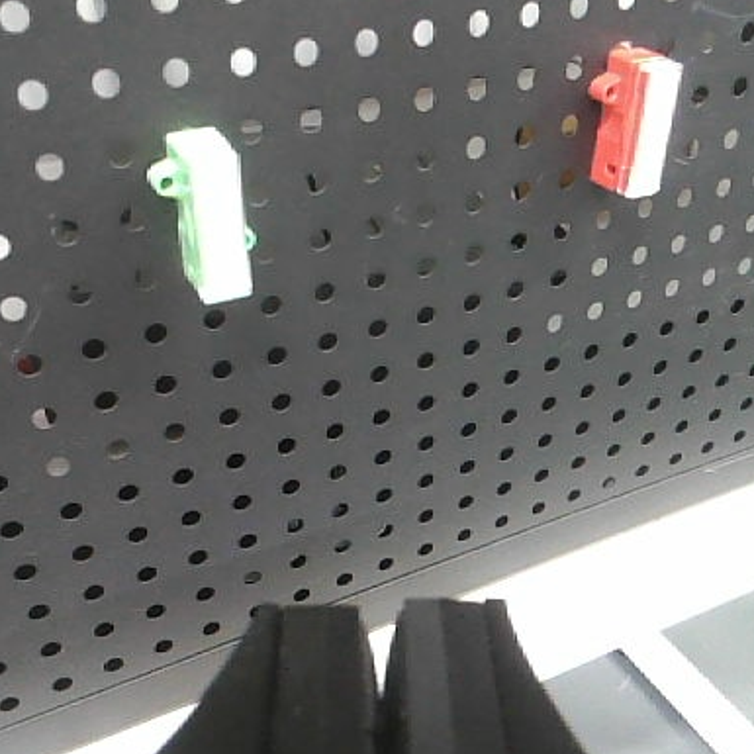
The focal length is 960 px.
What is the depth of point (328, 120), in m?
0.241
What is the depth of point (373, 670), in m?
0.099
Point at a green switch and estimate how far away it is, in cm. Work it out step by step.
Pixel: (210, 210)
Opposite edges: (186, 128), (220, 303)
Size in the image = sqrt((220 - 186)^2 + (303 - 128)^2) = 178 px
Real size ≈ 4.1 cm
Distance = focal length * real size / size in the image = 960 * 4.1 / 178 = 22.1 cm
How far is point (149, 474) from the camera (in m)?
0.269
